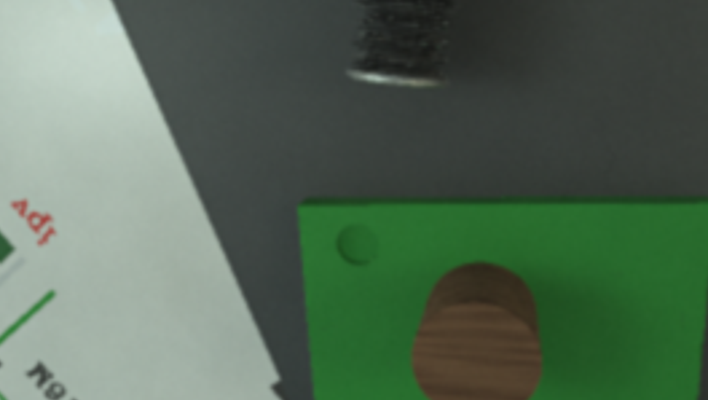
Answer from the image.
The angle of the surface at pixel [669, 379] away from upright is 90 degrees.
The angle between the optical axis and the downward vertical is 18 degrees.
